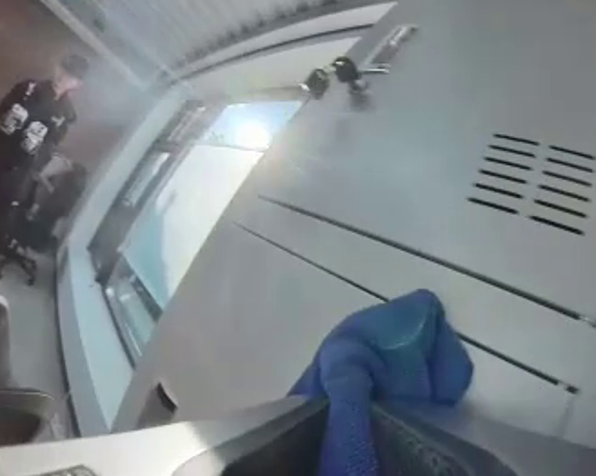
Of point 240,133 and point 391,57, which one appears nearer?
point 391,57

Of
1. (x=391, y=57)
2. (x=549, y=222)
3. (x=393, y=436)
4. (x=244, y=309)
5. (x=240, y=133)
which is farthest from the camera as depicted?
(x=240, y=133)

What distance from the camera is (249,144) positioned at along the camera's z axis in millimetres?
2068

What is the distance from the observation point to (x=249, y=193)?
0.26m

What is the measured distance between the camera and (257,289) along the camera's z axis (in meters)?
0.20

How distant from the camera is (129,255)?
8.286 ft

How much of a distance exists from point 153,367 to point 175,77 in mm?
4116

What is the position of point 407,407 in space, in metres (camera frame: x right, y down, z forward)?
(0.036, 0.059, 0.079)

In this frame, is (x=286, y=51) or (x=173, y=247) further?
(x=173, y=247)

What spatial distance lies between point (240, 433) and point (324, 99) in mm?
290

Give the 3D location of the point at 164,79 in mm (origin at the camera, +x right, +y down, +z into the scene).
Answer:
(-1941, -2236, 3604)

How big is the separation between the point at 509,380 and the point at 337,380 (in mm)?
77

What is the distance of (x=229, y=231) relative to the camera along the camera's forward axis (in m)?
0.25

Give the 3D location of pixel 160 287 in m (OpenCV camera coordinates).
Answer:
(-0.994, 0.339, 1.920)

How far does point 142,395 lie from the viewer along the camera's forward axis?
0.23m

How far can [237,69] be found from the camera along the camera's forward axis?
90.43 inches

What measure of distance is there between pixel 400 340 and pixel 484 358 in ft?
0.14

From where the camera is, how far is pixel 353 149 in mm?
211

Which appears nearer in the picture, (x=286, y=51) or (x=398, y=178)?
(x=398, y=178)

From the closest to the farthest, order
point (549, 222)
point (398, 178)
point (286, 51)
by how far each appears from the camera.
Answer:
1. point (549, 222)
2. point (398, 178)
3. point (286, 51)

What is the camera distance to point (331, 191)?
0.20 m

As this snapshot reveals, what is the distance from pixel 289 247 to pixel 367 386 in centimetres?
12.1

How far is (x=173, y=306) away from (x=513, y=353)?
267mm
